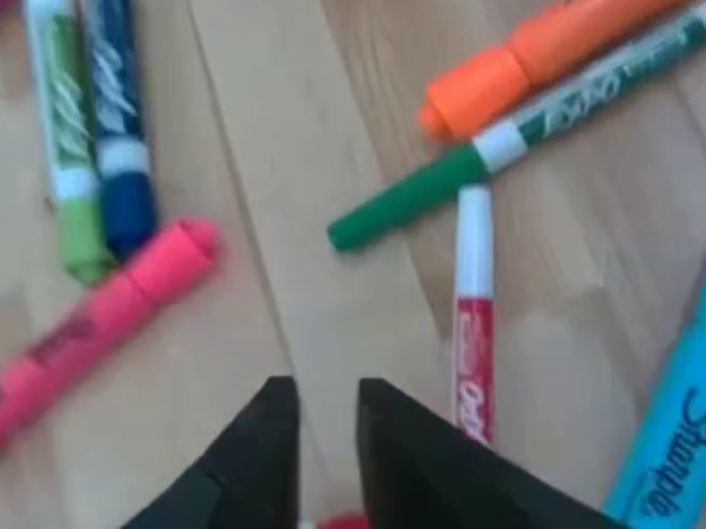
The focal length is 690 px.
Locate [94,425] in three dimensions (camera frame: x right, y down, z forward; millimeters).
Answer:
(-88, 55, 222)

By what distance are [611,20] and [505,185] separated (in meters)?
0.048

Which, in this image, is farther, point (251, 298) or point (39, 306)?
point (39, 306)

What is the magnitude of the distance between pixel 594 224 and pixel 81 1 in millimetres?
204

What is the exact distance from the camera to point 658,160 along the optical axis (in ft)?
0.610

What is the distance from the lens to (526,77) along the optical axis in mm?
187

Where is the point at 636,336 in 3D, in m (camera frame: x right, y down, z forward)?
(0.069, 0.018, 0.179)

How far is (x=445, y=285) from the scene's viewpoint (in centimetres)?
19.6

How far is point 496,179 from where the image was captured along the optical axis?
0.197 m

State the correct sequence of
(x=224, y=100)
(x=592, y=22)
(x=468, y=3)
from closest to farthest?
(x=592, y=22) → (x=468, y=3) → (x=224, y=100)

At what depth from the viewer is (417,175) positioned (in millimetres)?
194

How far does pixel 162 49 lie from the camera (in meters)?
0.243

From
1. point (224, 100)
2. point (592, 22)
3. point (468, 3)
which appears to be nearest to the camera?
point (592, 22)

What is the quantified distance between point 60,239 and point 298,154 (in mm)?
86

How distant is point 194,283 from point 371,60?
90 millimetres

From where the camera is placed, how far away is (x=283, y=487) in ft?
0.232

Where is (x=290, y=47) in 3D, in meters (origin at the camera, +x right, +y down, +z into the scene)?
(-0.021, -0.071, 0.227)

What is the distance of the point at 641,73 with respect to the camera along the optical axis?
0.601ft

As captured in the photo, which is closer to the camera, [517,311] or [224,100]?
[517,311]

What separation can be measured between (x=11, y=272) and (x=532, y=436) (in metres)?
0.190

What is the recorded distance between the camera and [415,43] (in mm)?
213

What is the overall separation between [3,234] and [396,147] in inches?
6.12

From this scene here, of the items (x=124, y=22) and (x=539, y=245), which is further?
(x=124, y=22)
